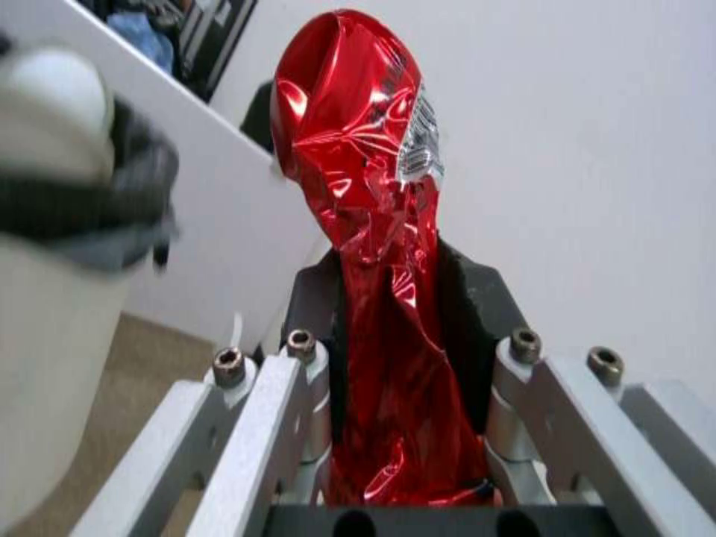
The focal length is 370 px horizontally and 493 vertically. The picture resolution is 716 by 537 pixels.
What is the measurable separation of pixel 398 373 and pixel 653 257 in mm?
438

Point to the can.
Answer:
[358,149]

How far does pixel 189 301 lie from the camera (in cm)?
87.1

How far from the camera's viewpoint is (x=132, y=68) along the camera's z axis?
55.4 centimetres

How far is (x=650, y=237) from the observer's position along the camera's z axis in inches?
16.24

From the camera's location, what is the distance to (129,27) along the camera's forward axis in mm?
1488

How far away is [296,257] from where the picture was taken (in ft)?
2.72

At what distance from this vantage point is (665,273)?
39.6 centimetres

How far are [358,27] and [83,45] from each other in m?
0.60

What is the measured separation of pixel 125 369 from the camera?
0.74m

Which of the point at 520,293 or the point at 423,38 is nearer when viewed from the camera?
the point at 520,293

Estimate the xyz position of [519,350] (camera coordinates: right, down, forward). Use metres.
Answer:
(0.038, 0.014, 0.083)

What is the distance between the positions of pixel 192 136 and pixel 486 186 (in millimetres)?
501

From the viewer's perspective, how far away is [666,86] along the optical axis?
44.6 centimetres

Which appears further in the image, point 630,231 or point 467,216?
point 467,216

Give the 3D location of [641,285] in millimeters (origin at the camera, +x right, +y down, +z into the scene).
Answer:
(325, 15, 408)

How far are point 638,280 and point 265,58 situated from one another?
1293 mm

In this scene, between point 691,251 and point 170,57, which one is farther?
point 170,57
